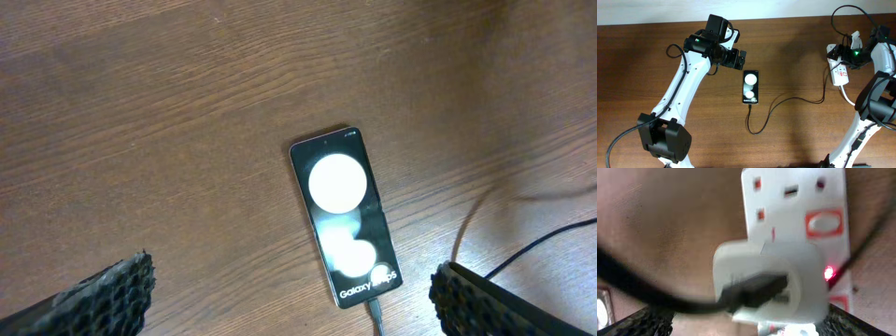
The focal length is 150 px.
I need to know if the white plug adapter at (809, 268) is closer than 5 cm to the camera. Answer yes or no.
no
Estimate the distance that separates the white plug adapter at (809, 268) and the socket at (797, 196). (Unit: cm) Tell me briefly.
Best guess: 5 cm.
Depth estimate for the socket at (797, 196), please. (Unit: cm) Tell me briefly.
Maybe 10 cm.
